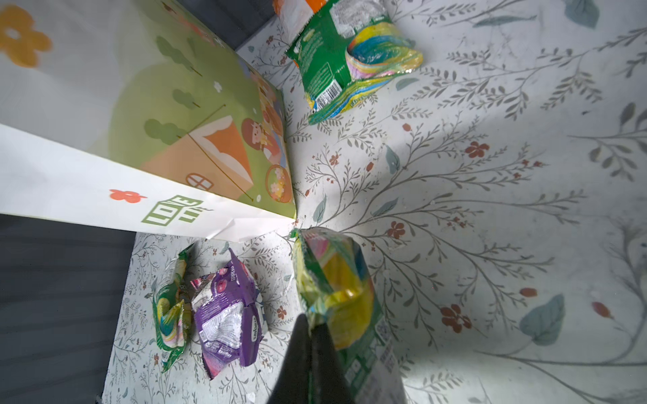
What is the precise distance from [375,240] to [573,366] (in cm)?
13.8

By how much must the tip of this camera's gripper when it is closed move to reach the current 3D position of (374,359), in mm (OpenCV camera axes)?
(27, 13, 0)

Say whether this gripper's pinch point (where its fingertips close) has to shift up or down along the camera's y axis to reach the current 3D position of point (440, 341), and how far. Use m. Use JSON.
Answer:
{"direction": "down", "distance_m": 0.054}

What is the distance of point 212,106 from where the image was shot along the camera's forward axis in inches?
8.02

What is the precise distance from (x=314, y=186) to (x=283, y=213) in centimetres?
5.1

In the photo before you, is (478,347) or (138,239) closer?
(478,347)

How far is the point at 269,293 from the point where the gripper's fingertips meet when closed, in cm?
21.1

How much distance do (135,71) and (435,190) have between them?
24.6cm

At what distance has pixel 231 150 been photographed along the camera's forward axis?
22.1 centimetres

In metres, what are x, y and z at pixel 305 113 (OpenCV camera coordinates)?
(-0.009, -0.111, 0.323)

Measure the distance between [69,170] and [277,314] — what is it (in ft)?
0.746

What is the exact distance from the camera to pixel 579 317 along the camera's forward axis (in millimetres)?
137

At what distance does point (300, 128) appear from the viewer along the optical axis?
32.1cm

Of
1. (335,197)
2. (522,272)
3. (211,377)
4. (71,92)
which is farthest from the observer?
(211,377)

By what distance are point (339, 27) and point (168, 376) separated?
55.3 centimetres

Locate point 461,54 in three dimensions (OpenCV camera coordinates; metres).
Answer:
(0.140, -0.124, 0.211)

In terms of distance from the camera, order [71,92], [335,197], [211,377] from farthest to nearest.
[211,377] → [335,197] → [71,92]

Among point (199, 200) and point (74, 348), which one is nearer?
point (199, 200)

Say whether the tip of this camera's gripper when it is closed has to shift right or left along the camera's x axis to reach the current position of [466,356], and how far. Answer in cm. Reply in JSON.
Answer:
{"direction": "right", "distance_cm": 11.3}

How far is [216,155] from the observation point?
0.209 meters

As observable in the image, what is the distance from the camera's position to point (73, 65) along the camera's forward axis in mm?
134

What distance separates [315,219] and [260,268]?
10.5 cm

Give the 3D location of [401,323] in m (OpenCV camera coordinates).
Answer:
(0.077, 0.101, 0.192)

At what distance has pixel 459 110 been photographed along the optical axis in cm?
20.2

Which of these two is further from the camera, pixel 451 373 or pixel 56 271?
pixel 56 271

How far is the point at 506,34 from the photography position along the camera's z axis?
0.628 feet

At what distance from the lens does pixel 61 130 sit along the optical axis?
13.5cm
